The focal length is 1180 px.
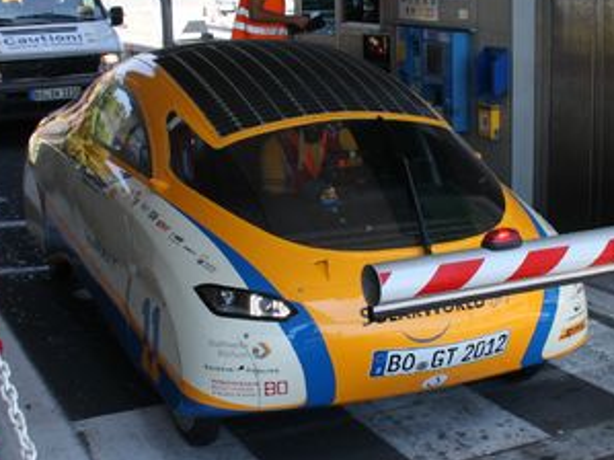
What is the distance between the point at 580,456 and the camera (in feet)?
16.8

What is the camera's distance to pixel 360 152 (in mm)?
5655

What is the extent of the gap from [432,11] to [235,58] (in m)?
3.43

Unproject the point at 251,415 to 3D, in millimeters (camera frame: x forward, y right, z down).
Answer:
(5595, -260, 877)

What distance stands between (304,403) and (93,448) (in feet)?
3.50

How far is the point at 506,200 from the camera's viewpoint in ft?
18.8

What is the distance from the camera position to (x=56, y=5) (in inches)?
567

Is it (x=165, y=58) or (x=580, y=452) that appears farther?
(x=165, y=58)

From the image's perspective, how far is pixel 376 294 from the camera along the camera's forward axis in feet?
12.4

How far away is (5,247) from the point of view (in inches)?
348

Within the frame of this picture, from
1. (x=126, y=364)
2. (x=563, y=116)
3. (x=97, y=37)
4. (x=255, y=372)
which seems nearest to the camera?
(x=255, y=372)

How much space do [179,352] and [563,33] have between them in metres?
4.58

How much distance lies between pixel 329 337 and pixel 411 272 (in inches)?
44.1

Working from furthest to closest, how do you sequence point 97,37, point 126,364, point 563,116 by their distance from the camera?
1. point 97,37
2. point 563,116
3. point 126,364

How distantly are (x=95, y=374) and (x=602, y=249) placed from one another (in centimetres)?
309

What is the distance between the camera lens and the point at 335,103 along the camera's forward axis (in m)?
5.85

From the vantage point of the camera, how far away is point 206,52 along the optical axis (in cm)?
654

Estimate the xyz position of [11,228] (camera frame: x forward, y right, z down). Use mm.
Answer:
(9430, -2324, -8)

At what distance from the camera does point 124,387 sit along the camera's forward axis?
6.06 m

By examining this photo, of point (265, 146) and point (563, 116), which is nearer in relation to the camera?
point (265, 146)

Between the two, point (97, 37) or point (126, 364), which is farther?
point (97, 37)

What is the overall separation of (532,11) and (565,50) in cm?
42

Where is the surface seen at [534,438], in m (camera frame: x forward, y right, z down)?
(5.34, 1.04, 0.95)
